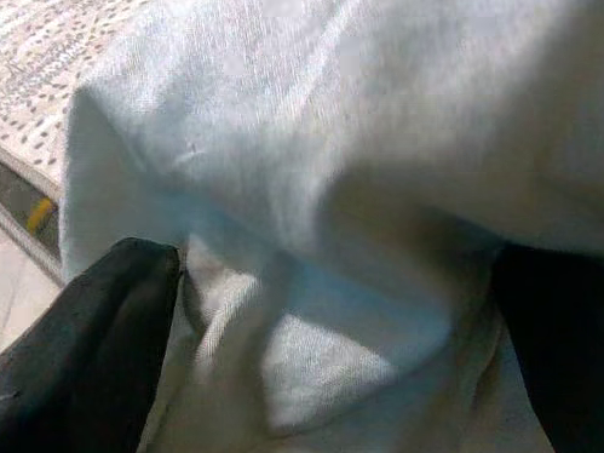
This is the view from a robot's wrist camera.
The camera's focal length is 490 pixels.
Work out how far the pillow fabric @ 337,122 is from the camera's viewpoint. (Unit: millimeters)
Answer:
Roughly 61 millimeters from the viewpoint.
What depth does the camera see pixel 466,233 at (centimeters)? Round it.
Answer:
It's about 8 centimeters away.
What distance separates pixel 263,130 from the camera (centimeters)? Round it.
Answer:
Close to 7 centimeters.
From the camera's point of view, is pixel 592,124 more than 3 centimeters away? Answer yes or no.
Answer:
Yes
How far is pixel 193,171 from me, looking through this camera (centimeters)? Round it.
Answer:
Looks like 8 centimeters.
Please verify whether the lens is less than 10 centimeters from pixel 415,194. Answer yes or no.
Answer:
Yes
